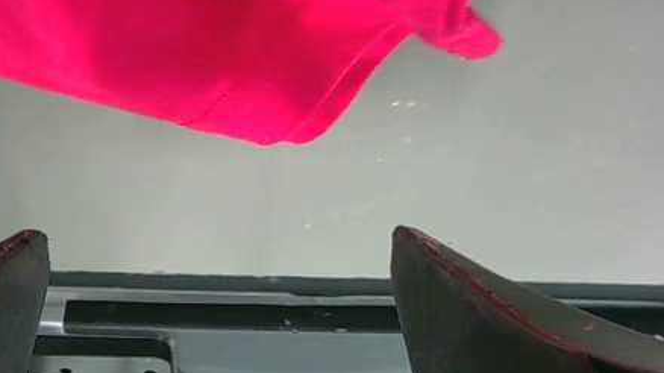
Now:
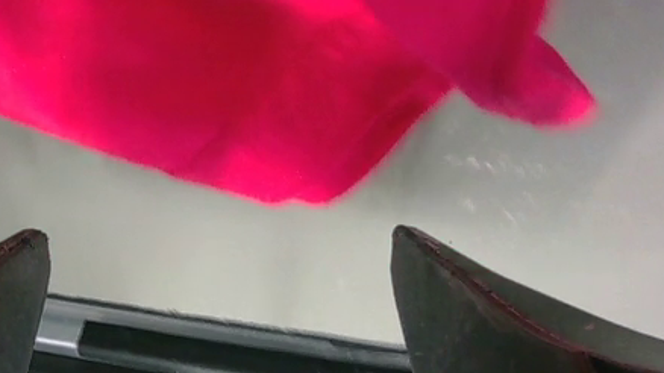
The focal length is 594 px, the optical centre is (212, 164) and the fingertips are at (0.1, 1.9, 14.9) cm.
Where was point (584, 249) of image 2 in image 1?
[493, 167]
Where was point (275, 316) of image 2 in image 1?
[250, 263]
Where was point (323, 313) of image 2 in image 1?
[293, 256]
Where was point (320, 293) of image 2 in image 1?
[291, 237]
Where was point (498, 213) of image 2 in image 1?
[429, 143]
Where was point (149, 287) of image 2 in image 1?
[139, 251]
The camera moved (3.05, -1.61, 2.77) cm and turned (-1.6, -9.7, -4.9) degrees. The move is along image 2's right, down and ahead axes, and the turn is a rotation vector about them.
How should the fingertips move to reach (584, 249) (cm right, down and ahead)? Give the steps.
In image 1: (493, 167)
Lens distortion: small
With the camera's turn undone = (493, 167) rotated by (1.6, 9.7, 4.9) degrees = (627, 181)
Shift in y = 181 - 249 = -68 px
Pixels from centre = 181 - 164 = 17 px
Depth = (focal length × move down - pixels from centre × move ahead) / shift = (594 × (-1.61) - 17 × 2.77) / (-68) = (-956.34 - 47.09) / (-68) = -1003.43 / (-68) = 14.8 cm
Right of the camera = (x - centre x) × depth / focal length = (584 - 212) × 14.8 / 594 = 9.3 cm
Down from the camera = (y - centre y) × depth / focal length = (249 - 164) × 14.8 / 594 = 2.1 cm
From the fingertips = (right, down, depth) - fingertips = (9.3, 2.1, 14.8) - (0.1, 1.9, 14.9) = (9.2, 0.2, -0.1) cm
Would closing now pinch that exact spot? no
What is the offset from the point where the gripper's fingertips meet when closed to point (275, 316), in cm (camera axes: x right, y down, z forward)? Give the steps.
In image 1: (250, 263)
Lens distortion: small
With the camera's turn undone = (250, 263) rotated by (1.6, 9.7, 4.9) degrees = (344, 256)
Shift in x = 344 - 275 = 69 px
Pixels from centre = 344 - 212 = 132 px
Depth = (focal length × move right - pixels from centre × move ahead) / shift = (594 × 3.05 - 132 × 2.77) / 69 = (1811.7 - 365.64) / 69 = 1446.06 / 69 = 21.0 cm
Right of the camera = (x - centre x) × depth / focal length = (275 - 212) × 21.0 / 594 = 2.2 cm
Down from the camera = (y - centre y) × depth / focal length = (316 - 164) × 21.0 / 594 = 5.4 cm
From the fingertips = (right, down, depth) - fingertips = (2.2, 5.4, 21.0) - (0.1, 1.9, 14.9) = (2.1, 3.5, 6.1) cm
Would closing now pinch that exact spot? no
